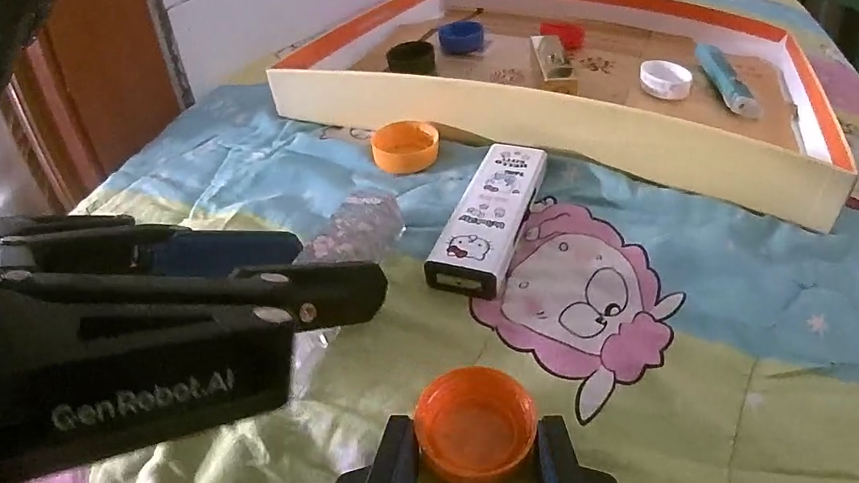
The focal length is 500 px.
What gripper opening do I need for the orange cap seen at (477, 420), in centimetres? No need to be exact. Just about 3 cm.
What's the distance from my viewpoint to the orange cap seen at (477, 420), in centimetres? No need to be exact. Approximately 12 cm.
